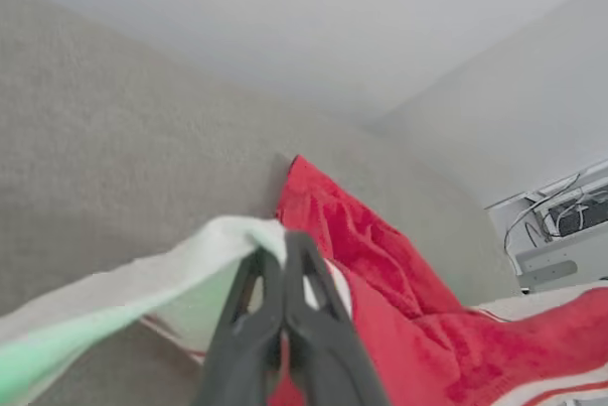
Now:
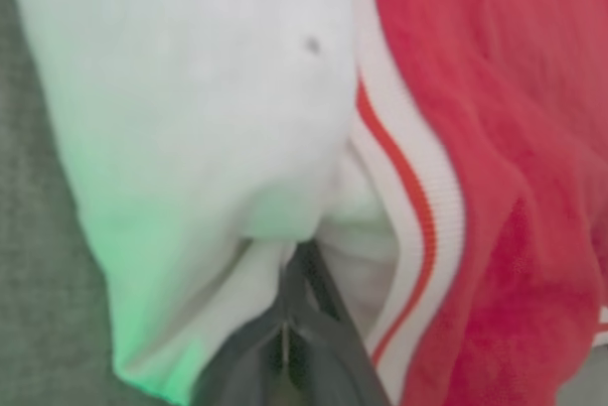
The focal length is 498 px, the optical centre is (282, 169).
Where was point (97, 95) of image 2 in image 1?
out of view
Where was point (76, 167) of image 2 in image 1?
out of view
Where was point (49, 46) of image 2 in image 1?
out of view
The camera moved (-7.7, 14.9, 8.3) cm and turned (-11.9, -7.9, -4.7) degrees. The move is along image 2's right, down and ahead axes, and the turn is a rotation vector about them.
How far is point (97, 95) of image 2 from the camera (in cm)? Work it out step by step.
In image 1: out of view, so can't triangulate
Depth by eye: about 6.4 cm
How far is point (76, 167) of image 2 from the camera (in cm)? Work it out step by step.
In image 1: out of view, so can't triangulate
Depth by eye: about 6.7 cm
